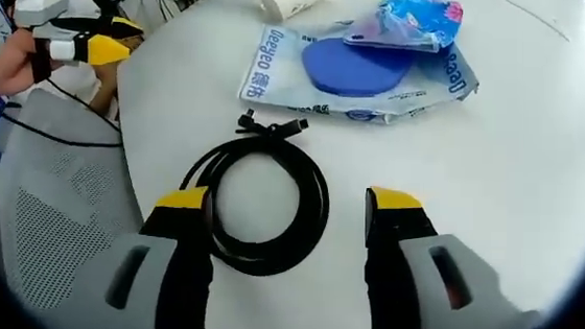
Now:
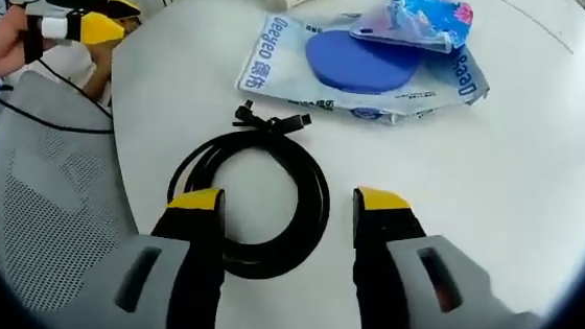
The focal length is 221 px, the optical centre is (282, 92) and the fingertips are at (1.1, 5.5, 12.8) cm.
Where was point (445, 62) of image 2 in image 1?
[437, 61]
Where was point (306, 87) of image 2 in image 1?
[303, 93]
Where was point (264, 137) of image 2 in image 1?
[266, 142]
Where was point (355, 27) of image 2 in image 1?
[347, 34]
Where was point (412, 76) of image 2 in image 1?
[403, 77]
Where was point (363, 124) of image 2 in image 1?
[357, 126]
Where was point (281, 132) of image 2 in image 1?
[281, 136]
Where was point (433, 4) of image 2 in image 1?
[422, 6]
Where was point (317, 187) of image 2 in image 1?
[317, 188]
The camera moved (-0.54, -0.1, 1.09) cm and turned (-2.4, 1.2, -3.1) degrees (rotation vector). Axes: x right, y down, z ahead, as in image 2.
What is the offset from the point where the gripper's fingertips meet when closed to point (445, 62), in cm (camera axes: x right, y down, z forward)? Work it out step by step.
Match in image 1: (437, 61)
Lens distortion: too large to triangulate
Estimated depth ≈ 15.1 cm
Right of the camera ≈ 14.0 cm
Down from the camera ≈ -2.6 cm
From the fingertips = (right, down, depth) - fingertips = (14.0, -2.6, 15.1) - (1.1, 5.5, 12.8) = (12.9, -8.1, 2.3) cm
If I closed now, would that point be between the fingertips? no
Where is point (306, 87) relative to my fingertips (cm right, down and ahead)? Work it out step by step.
Match in image 1: (303, 93)
Lens distortion: small
Without the rotation = (303, 93) rotated by (2.4, -1.2, 3.1) degrees = (299, 85)
Shift in x = 299 - 306 = -7 px, too small to triangulate
Estimated depth ≈ 18.1 cm
Right of the camera = (x - centre x) * depth / focal length = (306 - 282) * 18.1 / 221 = 2.0 cm
Down from the camera = (y - centre y) * depth / focal length = (87 - 92) * 18.1 / 221 = -0.4 cm
From the fingertips = (right, down, depth) - fingertips = (2.0, -0.4, 18.1) - (1.1, 5.5, 12.8) = (0.9, -5.9, 5.3) cm
If I closed now, would that point be between the fingertips? no
